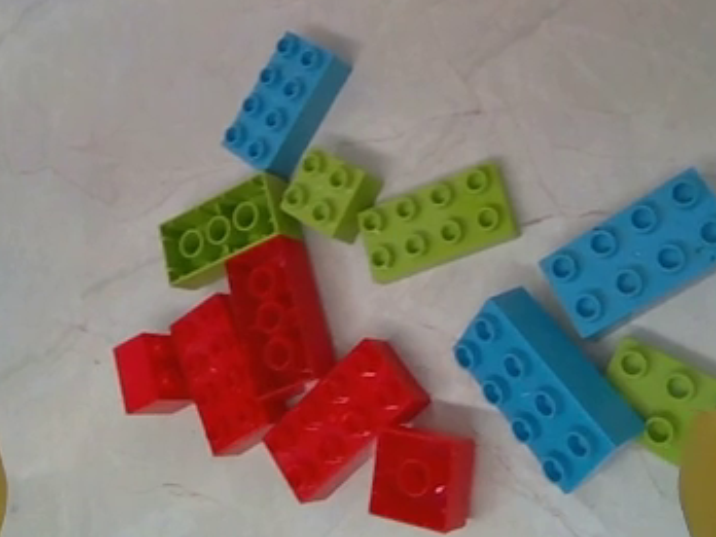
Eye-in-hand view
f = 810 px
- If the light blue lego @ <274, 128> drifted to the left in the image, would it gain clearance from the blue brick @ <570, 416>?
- Yes
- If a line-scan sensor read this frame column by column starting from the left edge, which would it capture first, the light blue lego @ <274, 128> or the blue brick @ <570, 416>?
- The light blue lego
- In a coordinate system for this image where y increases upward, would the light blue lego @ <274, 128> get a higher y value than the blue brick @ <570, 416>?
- Yes
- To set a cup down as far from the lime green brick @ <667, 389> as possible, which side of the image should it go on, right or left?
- Left
